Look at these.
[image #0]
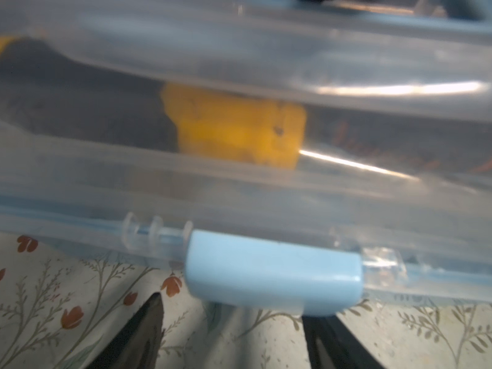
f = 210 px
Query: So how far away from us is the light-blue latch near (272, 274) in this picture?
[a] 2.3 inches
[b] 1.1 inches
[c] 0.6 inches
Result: a
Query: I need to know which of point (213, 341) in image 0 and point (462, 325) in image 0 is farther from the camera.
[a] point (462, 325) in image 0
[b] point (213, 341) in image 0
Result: a
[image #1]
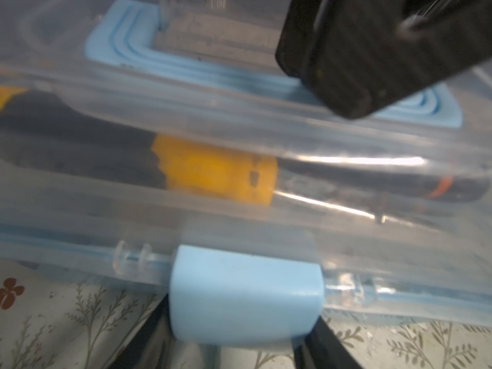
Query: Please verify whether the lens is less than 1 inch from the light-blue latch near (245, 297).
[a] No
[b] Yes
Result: a
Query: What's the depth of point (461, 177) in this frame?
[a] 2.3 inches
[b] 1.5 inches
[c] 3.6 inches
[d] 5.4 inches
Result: a
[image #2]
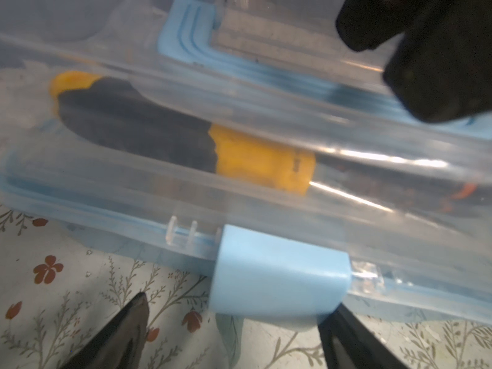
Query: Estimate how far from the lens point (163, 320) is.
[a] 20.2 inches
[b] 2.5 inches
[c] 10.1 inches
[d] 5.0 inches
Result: d
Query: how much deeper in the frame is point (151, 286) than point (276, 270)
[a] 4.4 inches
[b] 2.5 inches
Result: b
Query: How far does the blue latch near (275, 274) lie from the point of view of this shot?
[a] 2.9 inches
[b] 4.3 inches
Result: a
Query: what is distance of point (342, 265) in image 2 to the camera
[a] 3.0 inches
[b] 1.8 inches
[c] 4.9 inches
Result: a
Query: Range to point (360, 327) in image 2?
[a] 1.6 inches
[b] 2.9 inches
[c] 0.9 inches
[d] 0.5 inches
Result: b
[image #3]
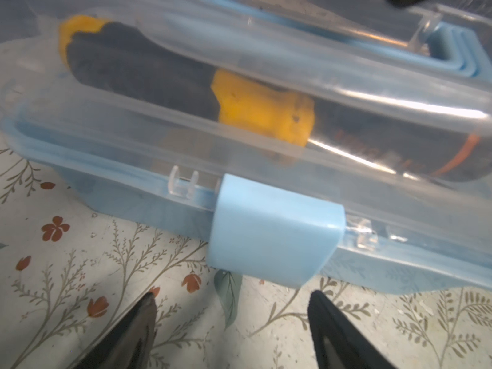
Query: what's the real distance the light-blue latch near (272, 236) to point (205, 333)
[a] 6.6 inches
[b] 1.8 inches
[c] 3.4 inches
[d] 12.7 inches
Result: c
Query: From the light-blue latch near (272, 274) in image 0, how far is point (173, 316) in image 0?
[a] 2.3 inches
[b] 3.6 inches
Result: b
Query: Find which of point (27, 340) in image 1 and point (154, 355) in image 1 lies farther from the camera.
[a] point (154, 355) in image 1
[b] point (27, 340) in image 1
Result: b
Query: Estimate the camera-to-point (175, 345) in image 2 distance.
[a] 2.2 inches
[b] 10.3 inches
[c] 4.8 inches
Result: c
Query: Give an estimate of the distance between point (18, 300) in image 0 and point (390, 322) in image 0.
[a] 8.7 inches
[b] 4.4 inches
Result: a
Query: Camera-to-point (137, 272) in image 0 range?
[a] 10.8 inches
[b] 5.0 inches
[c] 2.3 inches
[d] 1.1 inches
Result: b
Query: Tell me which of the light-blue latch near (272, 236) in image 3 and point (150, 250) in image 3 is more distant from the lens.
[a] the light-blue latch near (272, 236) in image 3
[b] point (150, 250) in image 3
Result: b
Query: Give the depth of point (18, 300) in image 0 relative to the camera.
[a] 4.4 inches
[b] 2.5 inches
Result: a
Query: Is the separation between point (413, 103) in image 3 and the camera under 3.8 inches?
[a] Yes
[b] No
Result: a
